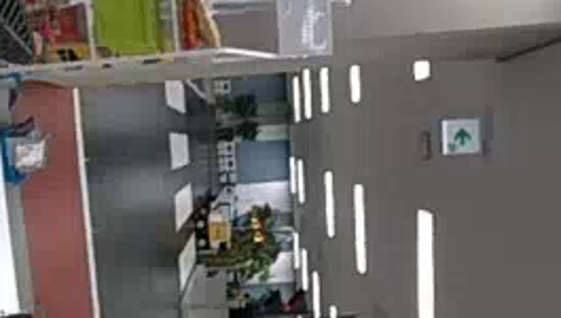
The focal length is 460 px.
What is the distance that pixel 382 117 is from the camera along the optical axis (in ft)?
18.512

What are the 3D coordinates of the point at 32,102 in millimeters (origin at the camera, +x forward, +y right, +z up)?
(2475, -1411, 324)

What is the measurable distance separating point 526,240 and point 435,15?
5.069 ft

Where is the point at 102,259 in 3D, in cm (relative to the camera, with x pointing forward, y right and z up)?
(341.2, -139.4, -78.8)

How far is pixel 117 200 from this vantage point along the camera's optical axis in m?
3.923

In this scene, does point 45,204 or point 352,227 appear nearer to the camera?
point 45,204

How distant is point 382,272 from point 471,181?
266.5 centimetres

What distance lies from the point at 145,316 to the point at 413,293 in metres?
2.776

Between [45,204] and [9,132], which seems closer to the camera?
[9,132]

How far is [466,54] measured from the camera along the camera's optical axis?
2.814 metres

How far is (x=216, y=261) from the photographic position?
8942 millimetres

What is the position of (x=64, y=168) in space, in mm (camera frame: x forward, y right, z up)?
(2858, -1418, -59)

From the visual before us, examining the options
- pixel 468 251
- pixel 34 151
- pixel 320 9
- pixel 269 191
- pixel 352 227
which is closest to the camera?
pixel 320 9

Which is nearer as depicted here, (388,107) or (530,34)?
(530,34)

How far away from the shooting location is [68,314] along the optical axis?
2.748 m

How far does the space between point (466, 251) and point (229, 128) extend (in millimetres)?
8498

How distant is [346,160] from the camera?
7643 millimetres

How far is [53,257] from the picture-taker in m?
2.621

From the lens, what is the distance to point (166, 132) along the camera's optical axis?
651.4 centimetres

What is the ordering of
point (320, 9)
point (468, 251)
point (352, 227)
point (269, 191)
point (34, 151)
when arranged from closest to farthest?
point (320, 9) → point (34, 151) → point (468, 251) → point (352, 227) → point (269, 191)

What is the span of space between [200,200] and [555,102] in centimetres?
771.7

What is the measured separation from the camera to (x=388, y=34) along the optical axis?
220.4 centimetres

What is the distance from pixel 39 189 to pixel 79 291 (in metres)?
0.849
